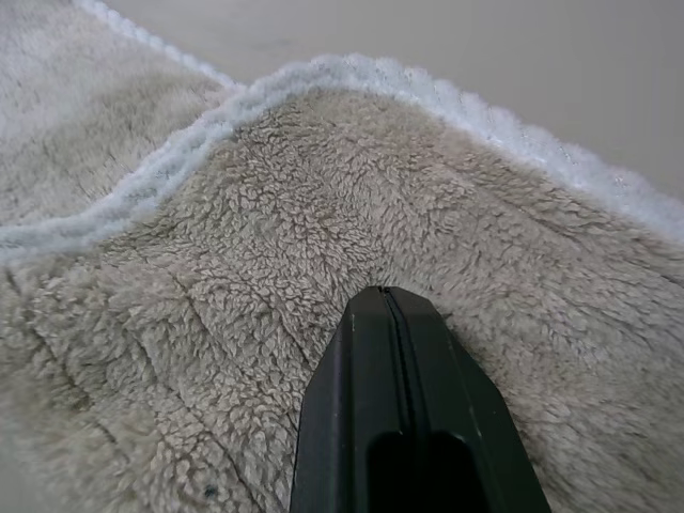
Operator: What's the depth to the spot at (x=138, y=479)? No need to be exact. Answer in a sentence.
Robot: The camera is 7 centimetres from the spot at (x=138, y=479).
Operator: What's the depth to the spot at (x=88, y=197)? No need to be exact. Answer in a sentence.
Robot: The camera is 10 centimetres from the spot at (x=88, y=197).
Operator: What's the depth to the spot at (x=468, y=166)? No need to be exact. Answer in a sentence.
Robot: The camera is 10 centimetres from the spot at (x=468, y=166).
